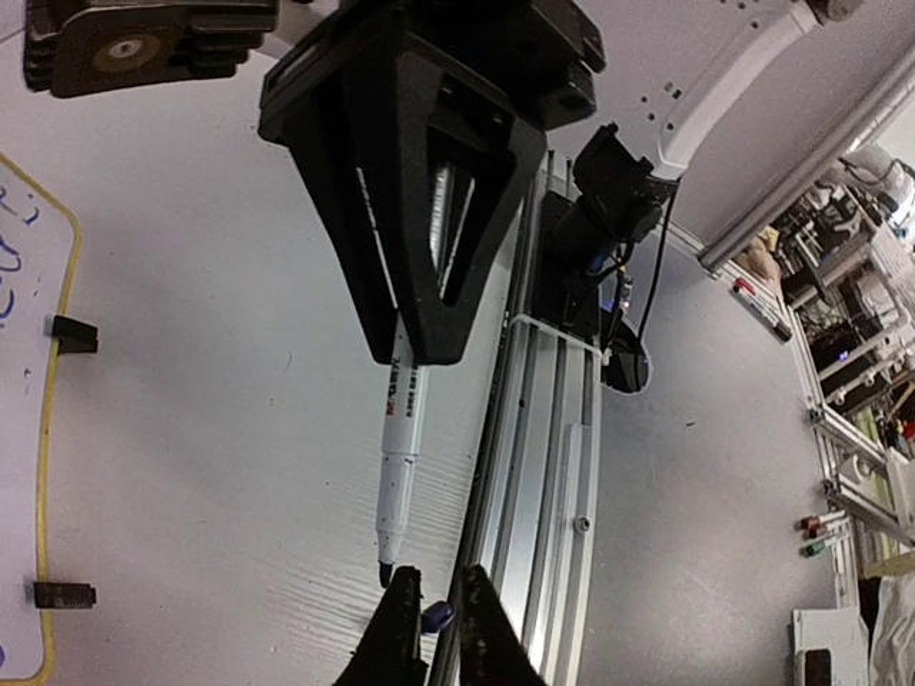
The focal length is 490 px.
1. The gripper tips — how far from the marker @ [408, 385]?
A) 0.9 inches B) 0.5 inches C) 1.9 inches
C
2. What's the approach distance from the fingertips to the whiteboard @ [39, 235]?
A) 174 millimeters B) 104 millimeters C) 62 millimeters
A
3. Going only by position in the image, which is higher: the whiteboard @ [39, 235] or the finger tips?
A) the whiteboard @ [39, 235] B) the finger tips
A
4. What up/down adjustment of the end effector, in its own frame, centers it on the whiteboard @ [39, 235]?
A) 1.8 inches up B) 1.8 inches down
A
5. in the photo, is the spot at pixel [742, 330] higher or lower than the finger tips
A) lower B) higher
B
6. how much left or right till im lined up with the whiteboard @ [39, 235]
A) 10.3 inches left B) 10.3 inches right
A
